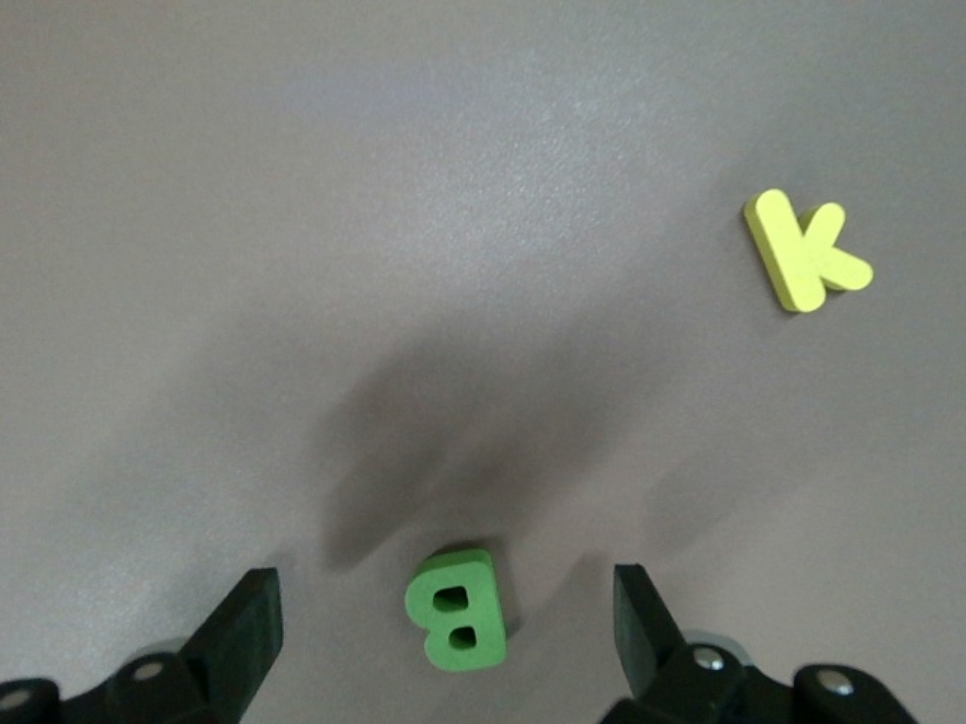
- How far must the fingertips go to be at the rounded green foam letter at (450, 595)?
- 0.2 in
